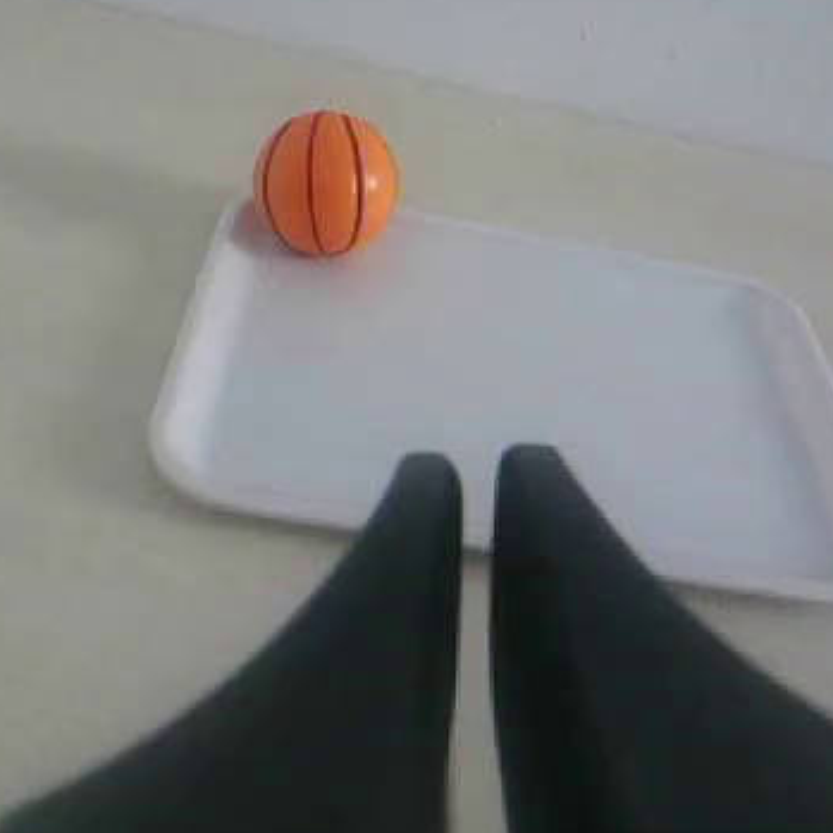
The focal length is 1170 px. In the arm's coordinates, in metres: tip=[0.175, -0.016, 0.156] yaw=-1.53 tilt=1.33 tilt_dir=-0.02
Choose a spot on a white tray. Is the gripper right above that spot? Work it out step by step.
White tray: at (531, 385)
Spot straight below the gripper: below the picture
Offset right in the picture ≈ 0.068 m
Offset up in the picture ≈ 0.268 m
Picture right, in the arm's axes = (cos(yaw), sin(yaw)) = (cos(-1.53), sin(-1.53)) = (0.041, -0.999)
Picture up, in the arm's axes = (-sin(yaw), cos(yaw)) = (0.999, 0.041)
Move = offset right × picture right + offset up × picture up = 0.068 × (0.041, -0.999) + 0.268 × (0.999, 0.041) = (0.271, -0.057) m
New position = tip + move = (0.175, -0.016) + (0.271, -0.057) = (0.446, -0.073) m
Distance to move = √(0.271² + (-0.057)²) = 0.277 m
Lined up (within 0.02 m)? 0.277 ≥ 0.02, so no
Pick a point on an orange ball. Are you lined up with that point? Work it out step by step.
Orange ball: at (328, 182)
Spot straight below the gripper: below the picture
Offset right in the picture ≈ -0.024 m
Offset up in the picture ≈ 0.328 m
Picture right, in the arm's axes = (cos(yaw), sin(yaw)) = (cos(-1.53), sin(-1.53)) = (0.041, -0.999)
Picture up, in the arm's axes = (-sin(yaw), cos(yaw)) = (0.999, 0.041)
Move = offset right × picture right + offset up × picture up = -0.024 × (0.041, -0.999) + 0.328 × (0.999, 0.041) = (0.327, 0.037) m
New position = tip + move = (0.175, -0.016) + (0.327, 0.037) = (0.502, 0.021) m
Distance to move = √(0.327² + 0.037²) = 0.329 m
Lined up (within 0.02 m)? 0.329 ≥ 0.02, so no
